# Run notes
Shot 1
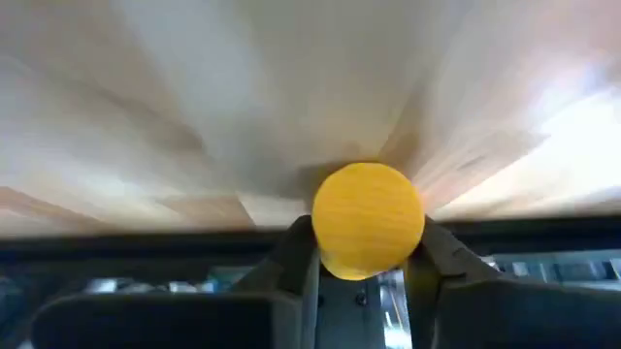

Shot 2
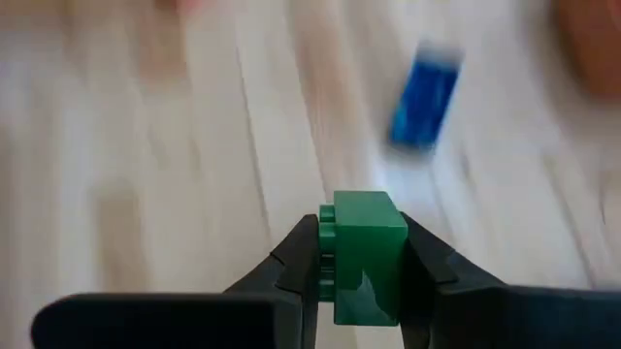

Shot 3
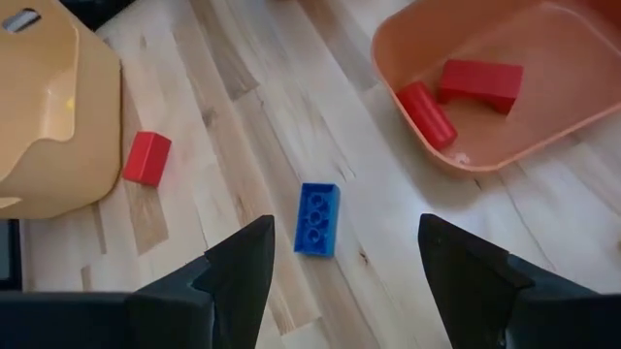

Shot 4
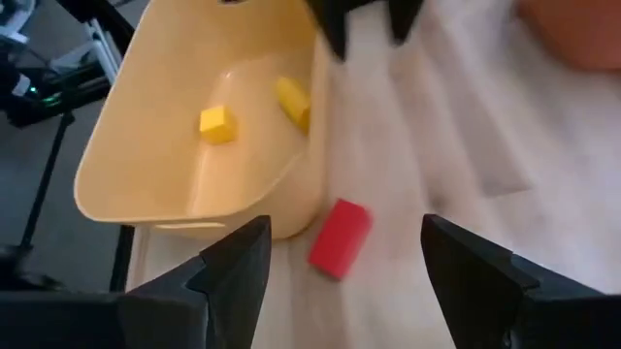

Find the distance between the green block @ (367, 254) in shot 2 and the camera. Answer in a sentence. The distance between the camera and the green block @ (367, 254) in shot 2 comes out to 3.2 inches.
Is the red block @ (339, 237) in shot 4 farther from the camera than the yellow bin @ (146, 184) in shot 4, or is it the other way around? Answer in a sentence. Between the red block @ (339, 237) in shot 4 and the yellow bin @ (146, 184) in shot 4, the object deeper in the scene is the yellow bin.
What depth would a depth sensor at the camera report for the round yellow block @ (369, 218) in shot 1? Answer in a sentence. The depth of the round yellow block @ (369, 218) in shot 1 is 3.3 inches.
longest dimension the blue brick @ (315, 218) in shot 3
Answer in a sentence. A ruler laid along the blue brick @ (315, 218) in shot 3 would read about 2.6 inches.
